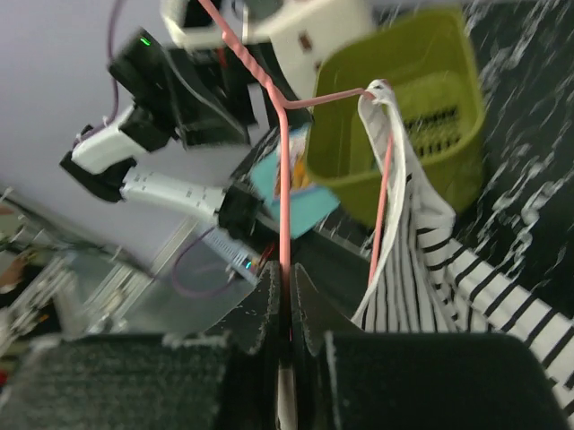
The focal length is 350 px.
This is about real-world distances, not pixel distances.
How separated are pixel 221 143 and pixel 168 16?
143 millimetres

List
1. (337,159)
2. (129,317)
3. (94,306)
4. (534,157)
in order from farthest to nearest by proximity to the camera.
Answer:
1. (94,306)
2. (129,317)
3. (337,159)
4. (534,157)

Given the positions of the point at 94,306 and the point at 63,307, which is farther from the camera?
the point at 63,307

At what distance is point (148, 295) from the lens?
90.6cm

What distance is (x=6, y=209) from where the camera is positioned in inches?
27.94

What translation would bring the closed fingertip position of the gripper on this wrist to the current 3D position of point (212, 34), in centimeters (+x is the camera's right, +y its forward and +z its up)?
(-8.2, 22.1, 21.6)

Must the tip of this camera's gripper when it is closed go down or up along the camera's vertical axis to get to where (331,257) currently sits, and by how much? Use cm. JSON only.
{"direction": "down", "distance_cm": 5.5}

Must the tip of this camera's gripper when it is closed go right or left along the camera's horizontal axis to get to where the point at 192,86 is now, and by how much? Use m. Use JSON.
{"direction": "left", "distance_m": 0.091}

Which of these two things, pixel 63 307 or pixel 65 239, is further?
pixel 63 307

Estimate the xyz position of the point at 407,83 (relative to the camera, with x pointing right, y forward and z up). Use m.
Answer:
(0.259, 0.772, 0.299)

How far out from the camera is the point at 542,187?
53.7 centimetres

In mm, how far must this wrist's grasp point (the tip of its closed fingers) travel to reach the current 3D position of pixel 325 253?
544

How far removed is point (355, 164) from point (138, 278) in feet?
2.18

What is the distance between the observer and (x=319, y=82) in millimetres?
713

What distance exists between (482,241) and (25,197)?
88.2 cm

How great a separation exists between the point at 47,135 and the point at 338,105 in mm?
617

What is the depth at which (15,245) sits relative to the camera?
744 millimetres

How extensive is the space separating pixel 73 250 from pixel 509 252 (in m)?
0.90

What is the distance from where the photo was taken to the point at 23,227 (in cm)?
74.1

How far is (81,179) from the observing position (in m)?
0.63

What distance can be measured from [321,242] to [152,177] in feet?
1.16

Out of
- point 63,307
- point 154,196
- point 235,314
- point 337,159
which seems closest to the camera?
point 235,314

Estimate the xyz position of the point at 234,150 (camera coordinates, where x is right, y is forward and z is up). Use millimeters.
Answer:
(-158, 991, 194)

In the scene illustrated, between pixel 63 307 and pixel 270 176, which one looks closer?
pixel 270 176

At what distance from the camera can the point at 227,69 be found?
38.4 cm

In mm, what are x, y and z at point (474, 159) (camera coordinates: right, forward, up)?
(266, 502, 85)

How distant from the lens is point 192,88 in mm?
329
